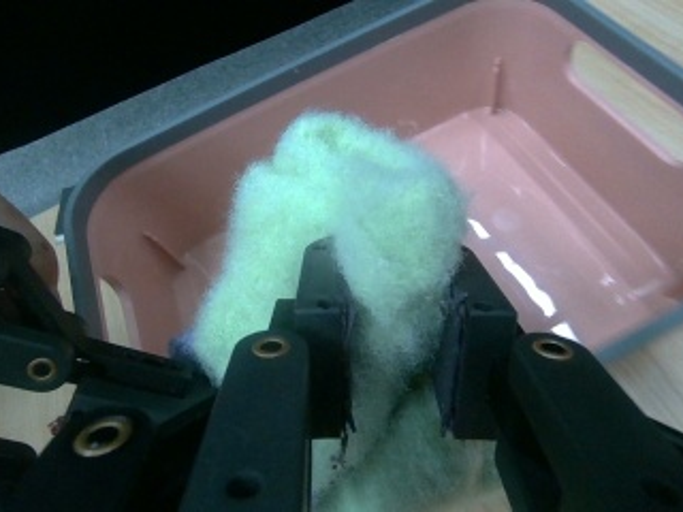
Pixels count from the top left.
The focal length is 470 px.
distance camera point column 280, row 173
=> Roughly 0.093 m from the viewpoint.
Identify the one closer to the camera: point column 393, row 423 or point column 334, row 48.
=> Point column 393, row 423 is nearer.
How much distance lies between point column 33, row 372 and point column 97, row 329, point to point?
=> Estimated: 0.113 m.
